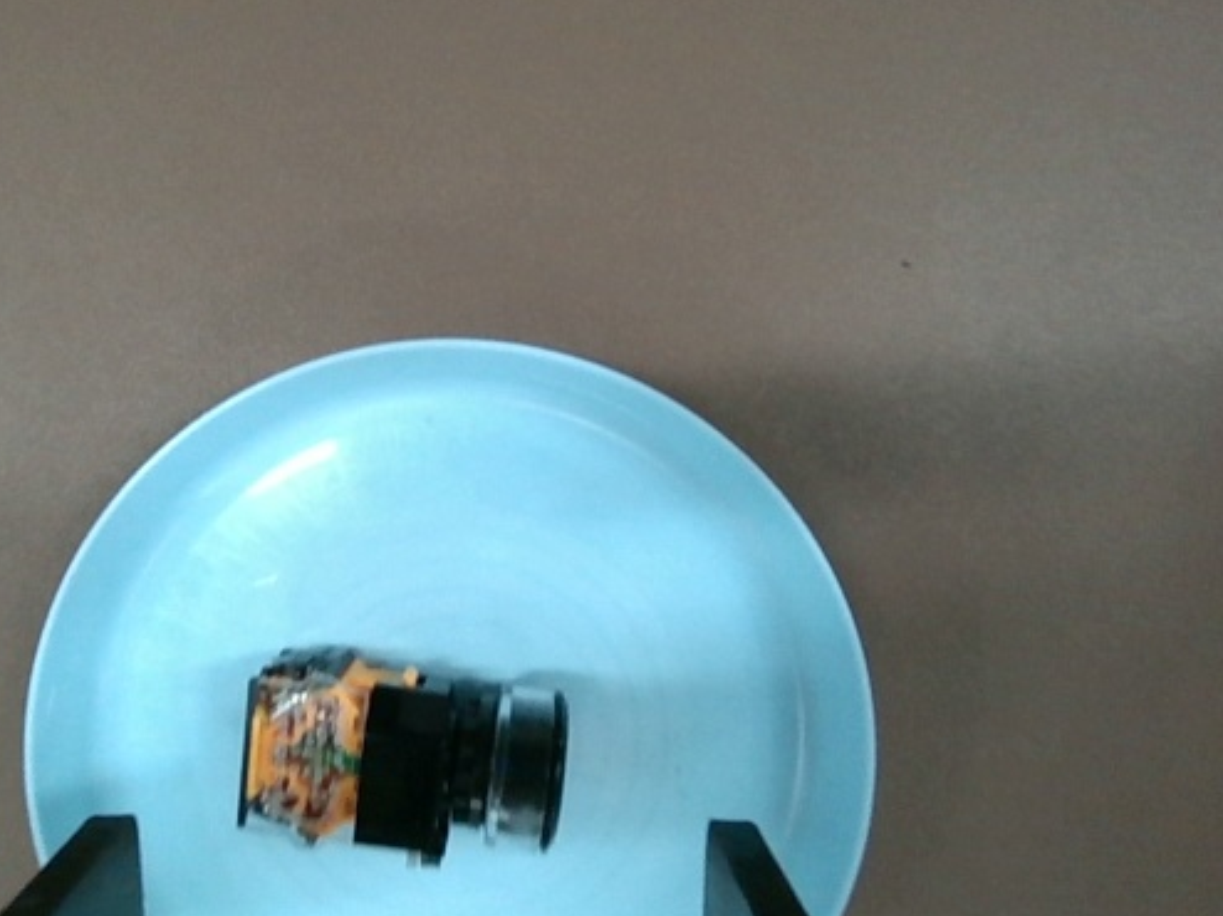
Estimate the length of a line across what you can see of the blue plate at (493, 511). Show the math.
Physical size ≈ 18.4 cm
Edges: (28, 717), (870, 717)
Size in the image = 870 - 28 = 842 px
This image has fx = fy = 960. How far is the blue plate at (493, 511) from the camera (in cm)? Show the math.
Distance = focal length × physical size / size in the image = 960 × 18.4 / 842 = 21.0 cm
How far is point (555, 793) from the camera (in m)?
0.199
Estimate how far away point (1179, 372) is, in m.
0.222
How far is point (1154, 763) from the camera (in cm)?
23.0
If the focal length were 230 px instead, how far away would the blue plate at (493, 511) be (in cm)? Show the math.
Distance = focal length × physical size / size in the image = 230 × 18.4 / 842 = 5.0 cm
